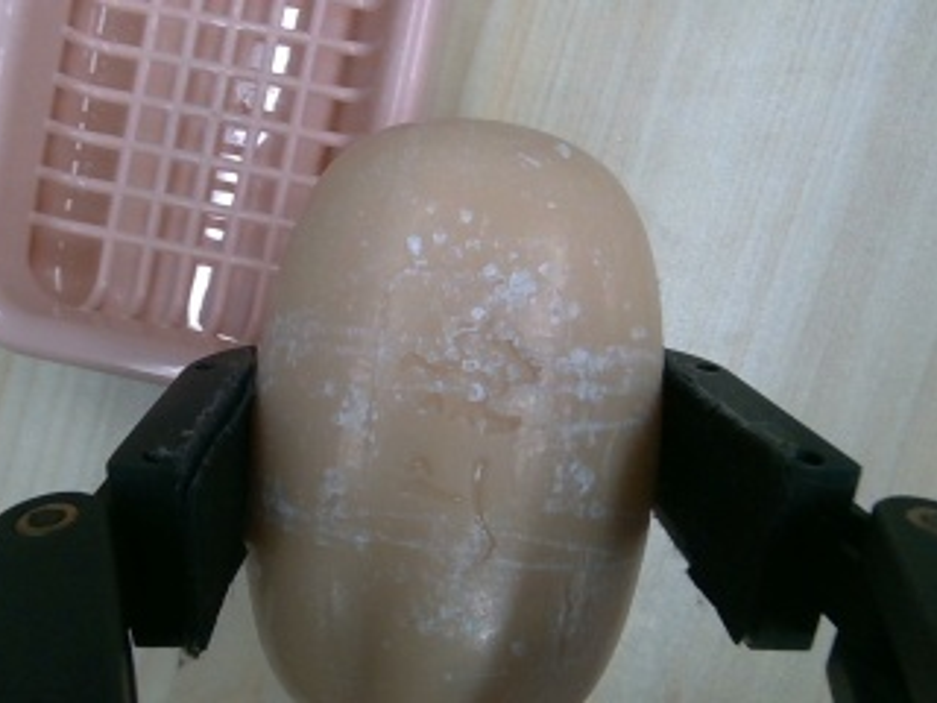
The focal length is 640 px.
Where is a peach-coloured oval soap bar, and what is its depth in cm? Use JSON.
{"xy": [464, 352], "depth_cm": 7.5}
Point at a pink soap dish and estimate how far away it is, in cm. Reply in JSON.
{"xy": [165, 112], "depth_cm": 13.6}
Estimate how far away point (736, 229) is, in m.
0.147
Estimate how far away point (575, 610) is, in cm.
7.8
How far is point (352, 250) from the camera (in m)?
0.077
